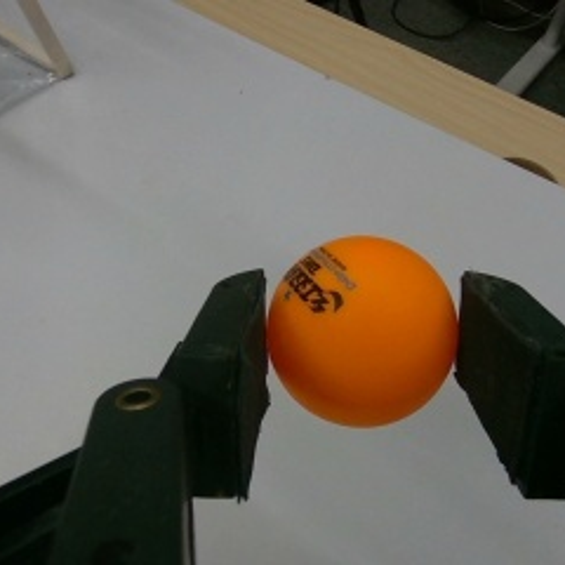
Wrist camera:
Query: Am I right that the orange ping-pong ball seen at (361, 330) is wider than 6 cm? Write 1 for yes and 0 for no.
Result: 0
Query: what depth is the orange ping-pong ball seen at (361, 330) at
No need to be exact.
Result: approx. 8 cm
